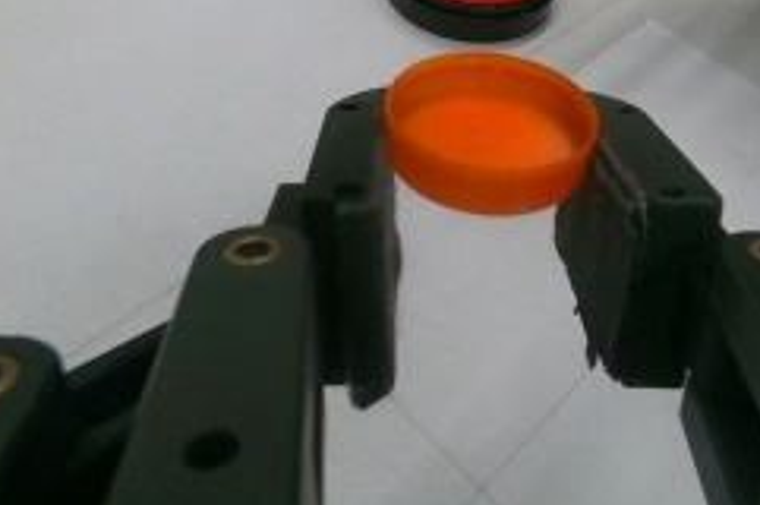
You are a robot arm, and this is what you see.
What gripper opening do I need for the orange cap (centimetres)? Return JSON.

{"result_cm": 3.1}

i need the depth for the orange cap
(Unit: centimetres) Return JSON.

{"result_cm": 10.9}

